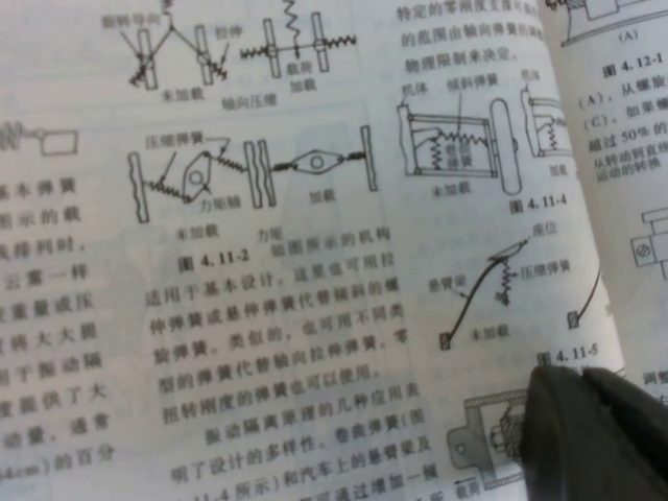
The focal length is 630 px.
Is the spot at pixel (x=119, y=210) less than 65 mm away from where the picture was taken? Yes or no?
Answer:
no
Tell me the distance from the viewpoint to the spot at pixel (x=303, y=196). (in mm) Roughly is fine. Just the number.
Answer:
121
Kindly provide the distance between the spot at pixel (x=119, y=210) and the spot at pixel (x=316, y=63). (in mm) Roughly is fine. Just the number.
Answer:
48
